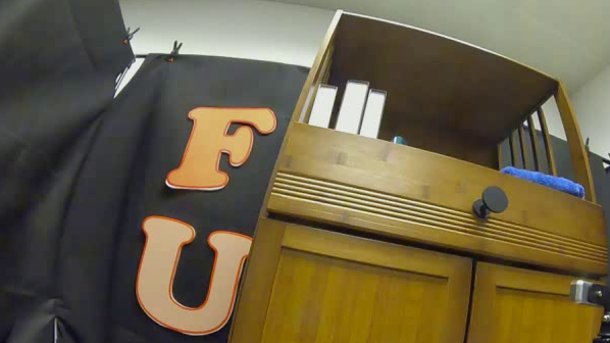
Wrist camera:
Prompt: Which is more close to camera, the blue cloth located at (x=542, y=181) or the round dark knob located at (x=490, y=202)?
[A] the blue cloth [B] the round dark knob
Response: B

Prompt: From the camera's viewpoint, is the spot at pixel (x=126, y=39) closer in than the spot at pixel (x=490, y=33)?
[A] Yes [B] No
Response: A

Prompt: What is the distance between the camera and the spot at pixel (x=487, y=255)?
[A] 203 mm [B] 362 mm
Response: B

